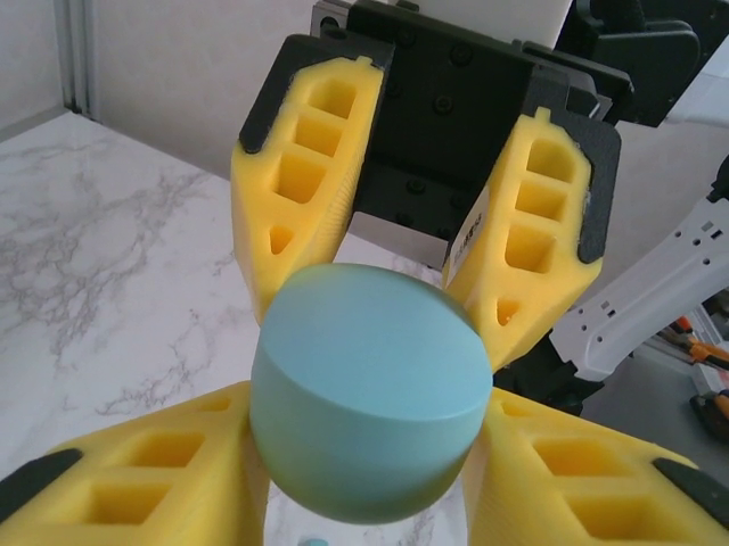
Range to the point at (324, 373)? Roughly 2.5 in
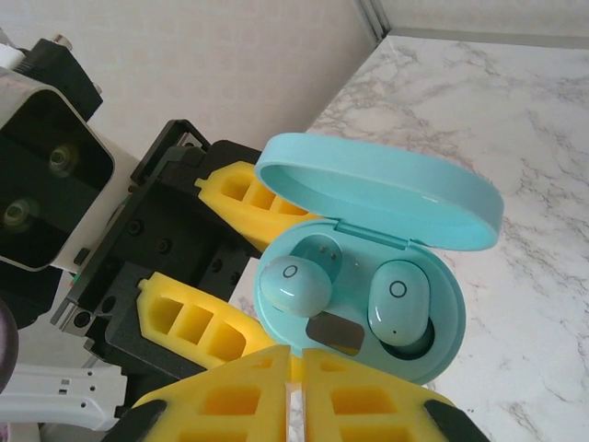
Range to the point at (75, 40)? Roughly 20.2 in
